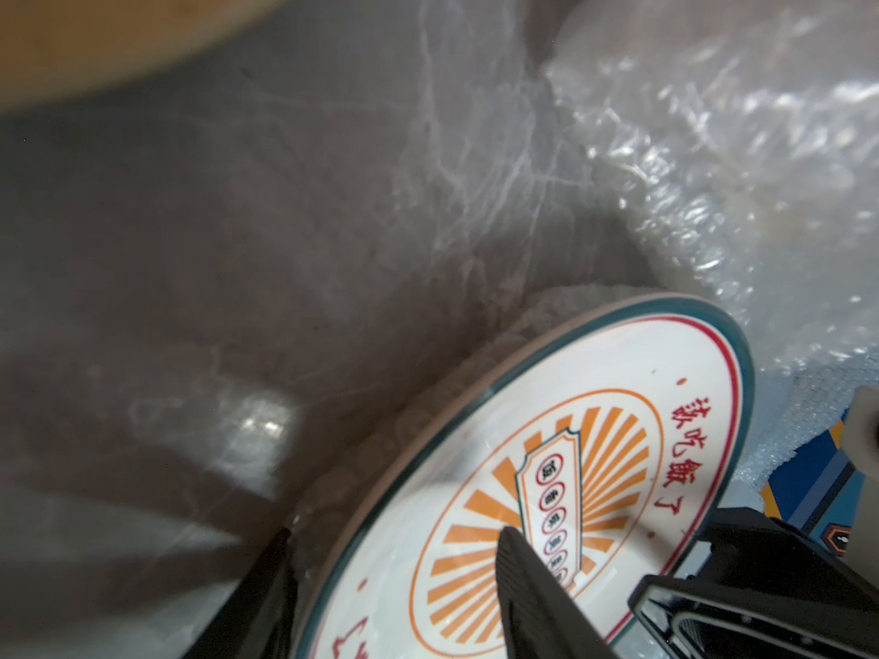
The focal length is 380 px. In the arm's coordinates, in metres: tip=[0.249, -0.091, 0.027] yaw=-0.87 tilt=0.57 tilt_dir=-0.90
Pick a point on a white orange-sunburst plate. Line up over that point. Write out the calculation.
White orange-sunburst plate: at (607, 413)
Where the gripper would land: (401, 548)
Error right in the picture ~ 0.072 m
Error up in the picture ~ 0.012 m
Picture right, in the arm's axes = (cos(yaw), sin(yaw)) = (cos(-0.87), sin(-0.87)) = (0.645, -0.764)
Picture up, in the arm's axes = (-sin(yaw), cos(yaw)) = (0.764, 0.645)
Move = error right * picture right + error up * picture up = 0.072 * (0.645, -0.764) + 0.012 * (0.764, 0.645) = (0.056, -0.047) m
New position = tip + move = (0.249, -0.091) + (0.056, -0.047) = (0.305, -0.138) m
Distance to move = sqrt(0.056**2 + (-0.047)**2) = 0.073 m
Lined up to begin with (within 0.02 m)? 0.073 >= 0.02, so no
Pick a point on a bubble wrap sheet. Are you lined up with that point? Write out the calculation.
Bubble wrap sheet: at (766, 121)
Where the gripper would land: (401, 548)
Error right in the picture ~ 0.059 m
Error up in the picture ~ 0.088 m
Picture right, in the arm's axes = (cos(yaw), sin(yaw)) = (cos(-0.87), sin(-0.87)) = (0.645, -0.764)
Picture up, in the arm's axes = (-sin(yaw), cos(yaw)) = (0.764, 0.645)
Move = error right * picture right + error up * picture up = 0.059 * (0.645, -0.764) + 0.088 * (0.764, 0.645) = (0.105, 0.012) m
New position = tip + move = (0.249, -0.091) + (0.105, 0.012) = (0.354, -0.079) m
Distance to move = sqrt(0.105**2 + 0.012**2) = 0.106 m
Lined up (within 0.02 m)? 0.106 >= 0.02, so no
